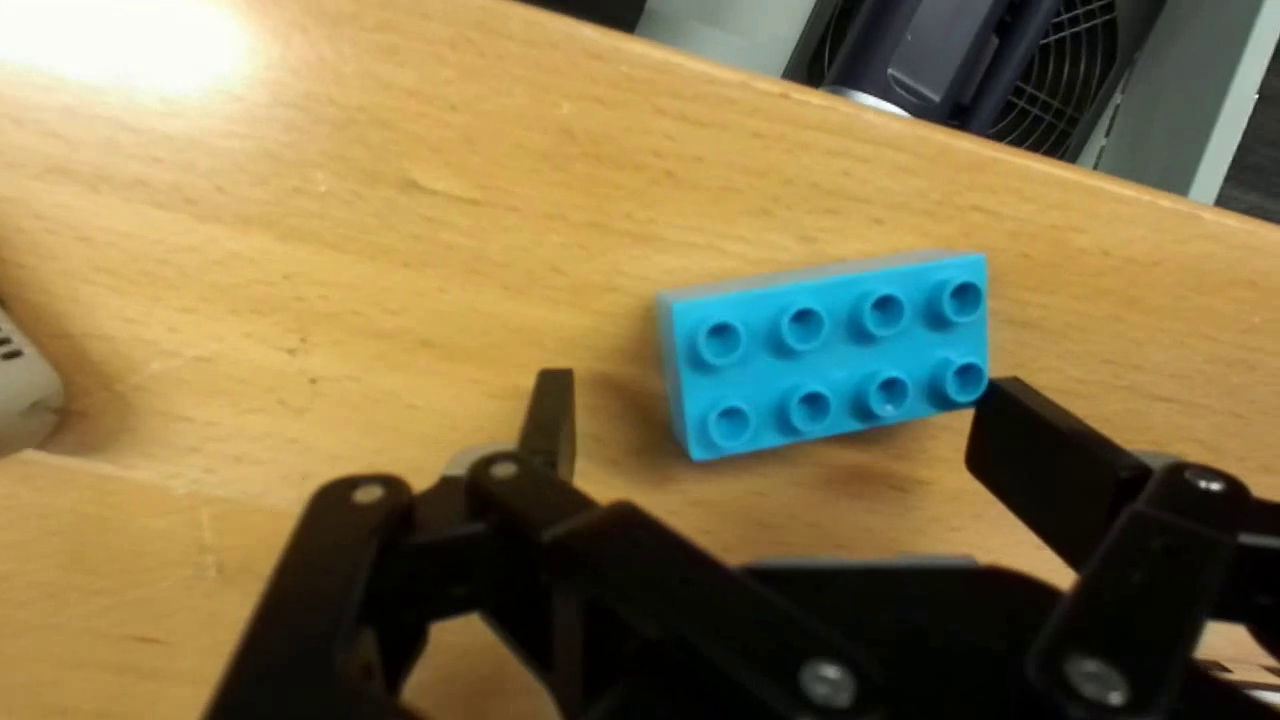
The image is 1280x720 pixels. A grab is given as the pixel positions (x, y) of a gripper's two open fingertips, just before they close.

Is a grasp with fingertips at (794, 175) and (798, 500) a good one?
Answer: Yes

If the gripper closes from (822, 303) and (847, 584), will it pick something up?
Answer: No

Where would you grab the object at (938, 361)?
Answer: [[803, 217], [824, 460]]

